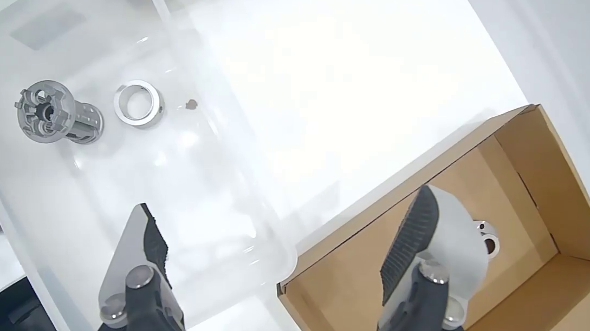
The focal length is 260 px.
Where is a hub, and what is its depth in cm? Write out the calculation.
Location: (53, 113)
Edge pixels: (58, 140), (60, 83)
Size in the image = √((60 - 58)² + (140 - 83)²) = 57 px
Real size ≈ 5.2 cm
Depth = focal length · real size / size in the image = 260 · 5.2 / 57 = 23.7 cm
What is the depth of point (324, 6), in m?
0.306
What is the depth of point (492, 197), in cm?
29.8
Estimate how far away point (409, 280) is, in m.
0.076
